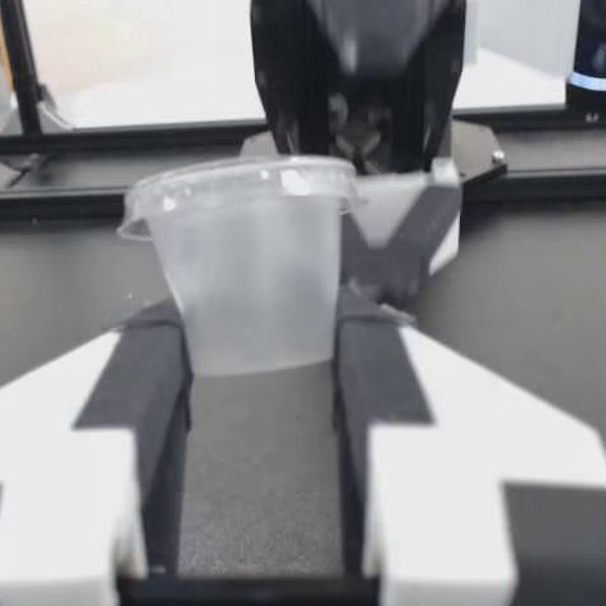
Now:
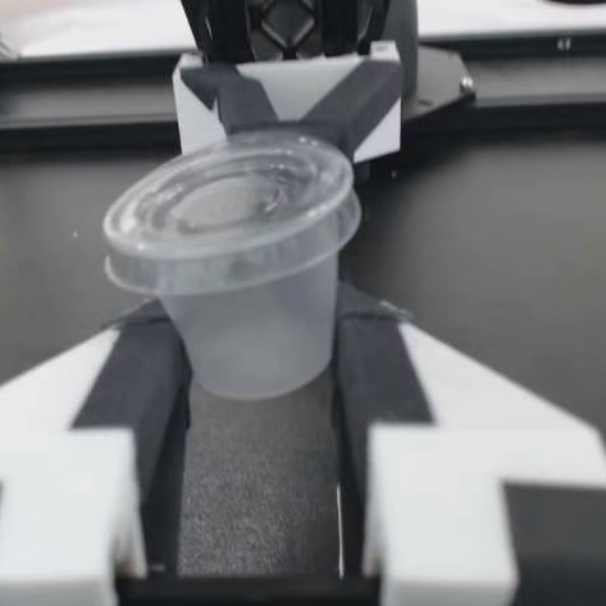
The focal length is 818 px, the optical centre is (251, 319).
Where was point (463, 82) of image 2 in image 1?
[494, 155]
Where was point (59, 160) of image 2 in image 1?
[112, 226]
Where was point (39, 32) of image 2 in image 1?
[92, 105]
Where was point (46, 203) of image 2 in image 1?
[100, 265]
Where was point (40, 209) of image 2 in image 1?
[94, 271]
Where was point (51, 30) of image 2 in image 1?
[104, 103]
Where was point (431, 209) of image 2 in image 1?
[463, 274]
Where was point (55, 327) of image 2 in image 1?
hidden
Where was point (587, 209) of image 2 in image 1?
out of view
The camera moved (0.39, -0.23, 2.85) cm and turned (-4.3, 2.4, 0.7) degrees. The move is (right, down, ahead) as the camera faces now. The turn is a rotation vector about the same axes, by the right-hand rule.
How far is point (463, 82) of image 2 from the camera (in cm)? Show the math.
Same point in image 1: (494, 155)
Lens distortion: small
With the camera's turn undone = (494, 155) rotated by (4.3, -2.4, -0.7) degrees = (459, 90)
Parallax in y = 90 - 82 = 8 px, too small to triangulate
Depth by eye ≈ 60.4 cm
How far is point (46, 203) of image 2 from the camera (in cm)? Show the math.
Same point in image 1: (100, 265)
Lens distortion: small
With the camera's turn undone = (100, 265) rotated by (4.3, -2.4, -0.7) degrees = (62, 204)
Parallax in x = 62 - 46 = 16 px
Pixels from centre = 62 - 251 = -189 px
Depth = (focal length × move right - pixels from centre × move ahead) / parallax = (818 × 0.39 - (-189) × 2.85) / 16 = (319.02 - (-538.65)) / 16 = 857.67 / 16 = 53.6 cm
